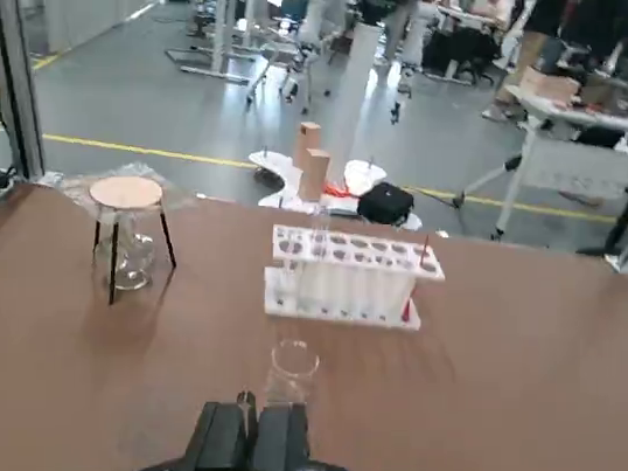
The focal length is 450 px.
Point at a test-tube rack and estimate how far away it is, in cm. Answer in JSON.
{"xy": [334, 275], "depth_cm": 57.9}
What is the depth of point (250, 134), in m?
3.266
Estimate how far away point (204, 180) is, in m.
2.586
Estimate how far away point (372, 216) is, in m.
2.234
